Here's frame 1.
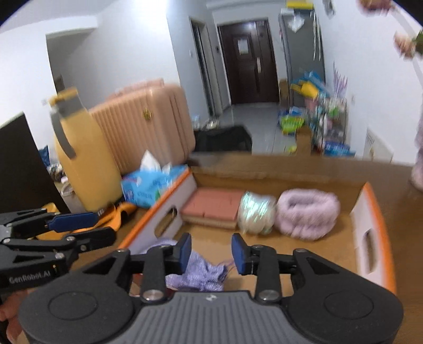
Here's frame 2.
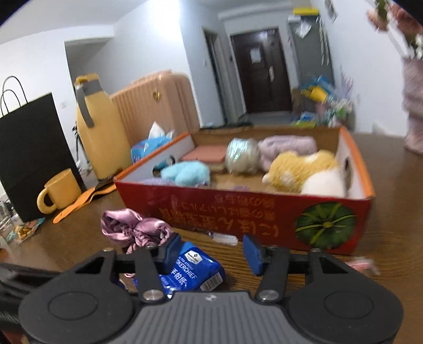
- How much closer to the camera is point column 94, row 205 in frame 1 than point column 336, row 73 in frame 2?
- 138 cm.
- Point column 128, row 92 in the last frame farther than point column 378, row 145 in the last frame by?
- 17 cm.
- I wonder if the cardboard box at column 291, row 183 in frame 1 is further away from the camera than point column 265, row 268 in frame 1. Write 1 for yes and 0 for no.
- 1
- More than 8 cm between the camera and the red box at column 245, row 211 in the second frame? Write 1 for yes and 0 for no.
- 1
